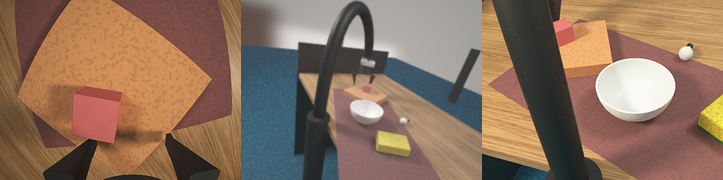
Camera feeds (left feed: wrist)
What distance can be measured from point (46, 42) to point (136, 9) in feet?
0.39

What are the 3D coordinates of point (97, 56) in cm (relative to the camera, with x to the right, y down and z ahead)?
(-2.5, -3.7, 16.1)

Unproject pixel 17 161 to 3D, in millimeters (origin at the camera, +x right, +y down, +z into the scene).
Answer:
(-218, 146, 241)

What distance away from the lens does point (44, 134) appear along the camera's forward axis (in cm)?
22.0

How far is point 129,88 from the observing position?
0.17 meters

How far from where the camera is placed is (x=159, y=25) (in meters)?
0.18

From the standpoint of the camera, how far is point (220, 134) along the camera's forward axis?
20.0 cm

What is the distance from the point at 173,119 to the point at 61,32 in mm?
167

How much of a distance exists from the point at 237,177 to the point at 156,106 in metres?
0.27

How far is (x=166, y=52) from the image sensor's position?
15.5 cm

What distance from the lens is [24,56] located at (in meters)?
0.20

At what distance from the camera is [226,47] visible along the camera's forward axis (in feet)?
0.57

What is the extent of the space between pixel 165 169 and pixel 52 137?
192 millimetres

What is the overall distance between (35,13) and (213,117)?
31.1 cm

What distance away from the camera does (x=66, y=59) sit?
0.539ft

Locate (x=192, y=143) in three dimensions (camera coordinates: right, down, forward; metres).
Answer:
(0.109, 0.083, 0.206)

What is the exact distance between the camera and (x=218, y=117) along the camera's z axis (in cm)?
19.5

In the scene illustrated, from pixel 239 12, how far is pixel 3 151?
20.12 inches
